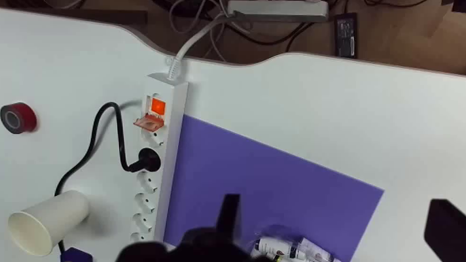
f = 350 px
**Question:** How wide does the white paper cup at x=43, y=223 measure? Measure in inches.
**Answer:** 2.9 inches

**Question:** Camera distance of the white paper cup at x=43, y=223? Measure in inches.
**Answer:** 22.6 inches

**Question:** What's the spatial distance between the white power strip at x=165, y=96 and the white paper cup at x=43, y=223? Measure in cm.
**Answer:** 31.1 centimeters

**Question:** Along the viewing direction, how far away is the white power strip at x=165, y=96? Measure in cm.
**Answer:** 48.6 centimeters

